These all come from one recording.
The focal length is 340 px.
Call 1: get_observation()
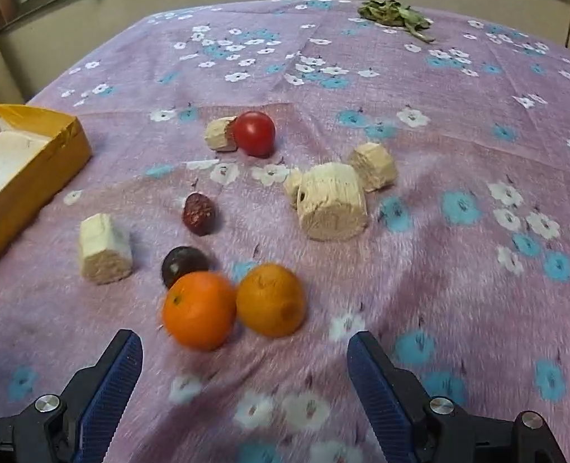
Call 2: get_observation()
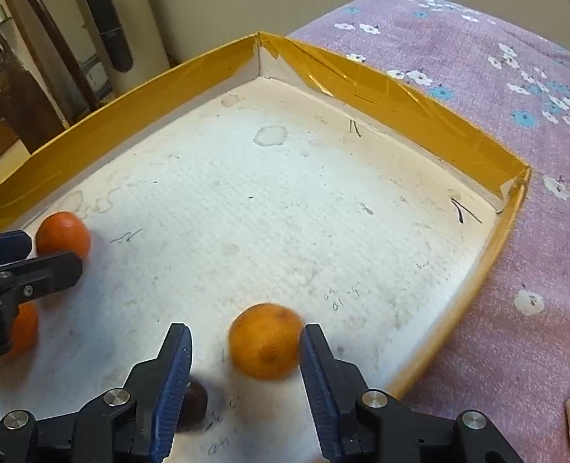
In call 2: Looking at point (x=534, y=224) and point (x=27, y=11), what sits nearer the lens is point (x=534, y=224).
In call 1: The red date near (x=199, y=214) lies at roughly 185 mm from the camera.
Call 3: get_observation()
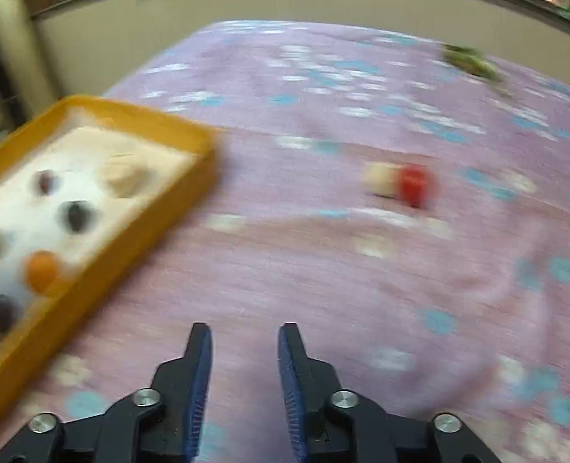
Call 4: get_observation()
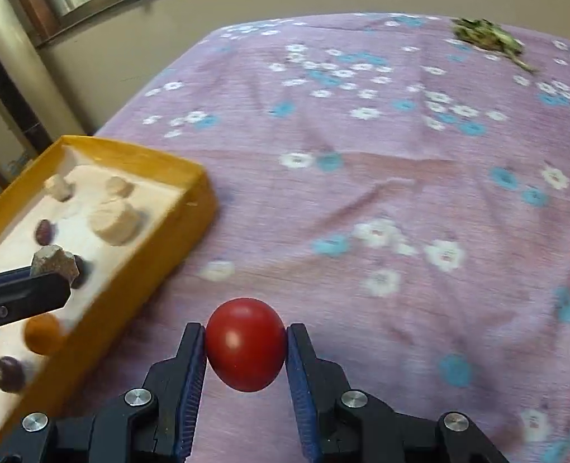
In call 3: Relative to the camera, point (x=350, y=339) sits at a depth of 181 mm.
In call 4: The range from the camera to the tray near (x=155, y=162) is 264 mm.
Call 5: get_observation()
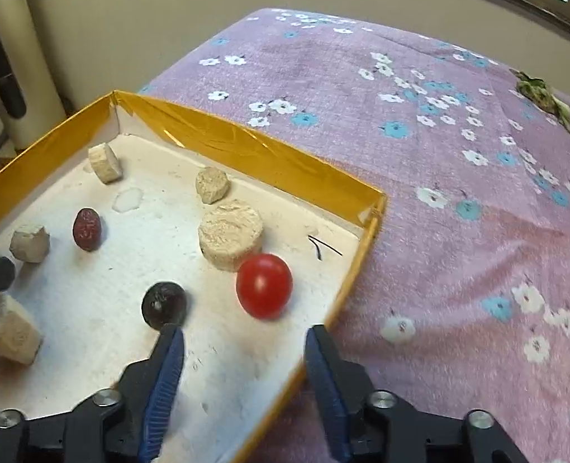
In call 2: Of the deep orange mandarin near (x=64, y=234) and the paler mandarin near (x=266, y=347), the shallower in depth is the paler mandarin.
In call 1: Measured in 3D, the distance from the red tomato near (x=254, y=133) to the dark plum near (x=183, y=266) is 104 mm.
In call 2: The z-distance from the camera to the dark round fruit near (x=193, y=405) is 118 mm.
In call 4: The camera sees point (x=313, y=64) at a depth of 390 mm.
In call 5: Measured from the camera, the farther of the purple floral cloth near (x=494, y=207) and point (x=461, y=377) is the purple floral cloth near (x=494, y=207).
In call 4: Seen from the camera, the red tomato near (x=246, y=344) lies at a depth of 102 mm.
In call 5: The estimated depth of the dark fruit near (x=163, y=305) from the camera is 155 mm.
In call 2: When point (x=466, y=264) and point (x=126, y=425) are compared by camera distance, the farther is point (x=466, y=264).
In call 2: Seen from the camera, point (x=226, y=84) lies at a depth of 255 mm.
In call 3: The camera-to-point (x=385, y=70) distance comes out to 427 mm.
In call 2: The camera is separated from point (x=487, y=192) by 187 mm.
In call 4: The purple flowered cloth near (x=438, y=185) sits 223 mm from the camera.
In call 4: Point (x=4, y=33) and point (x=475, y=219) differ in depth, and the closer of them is point (x=475, y=219).
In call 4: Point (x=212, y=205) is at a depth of 243 mm.
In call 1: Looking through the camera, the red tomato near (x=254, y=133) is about 218 mm away.
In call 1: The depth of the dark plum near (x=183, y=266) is 159 mm.
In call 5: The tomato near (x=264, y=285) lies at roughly 159 mm from the camera.
